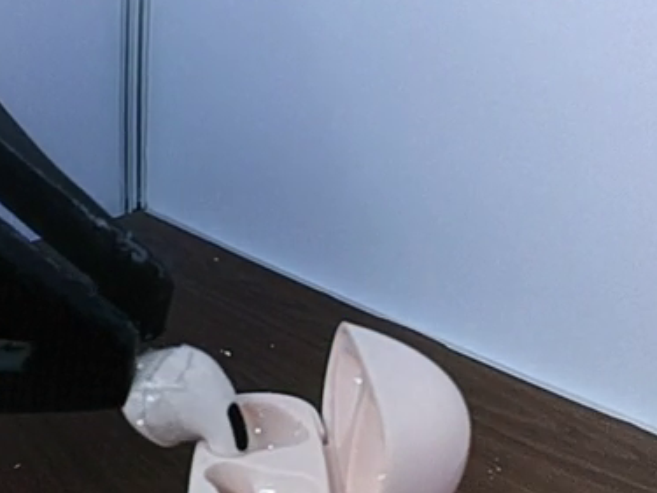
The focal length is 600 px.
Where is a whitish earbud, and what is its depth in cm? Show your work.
Pixel: (183, 399)
Opposite edges: (131, 389), (237, 405)
Size in pixels = sqrt((237 - 131)^2 + (405 - 389)^2) = 107 px
Physical size ≈ 1.7 cm
Distance from the camera = focal length * physical size / size in pixels = 600 * 1.7 / 107 = 9.5 cm
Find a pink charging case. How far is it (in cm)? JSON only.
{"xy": [367, 471], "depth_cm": 6.9}
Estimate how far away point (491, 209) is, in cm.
56.3
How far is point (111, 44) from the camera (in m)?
0.862
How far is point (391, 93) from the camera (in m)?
0.613
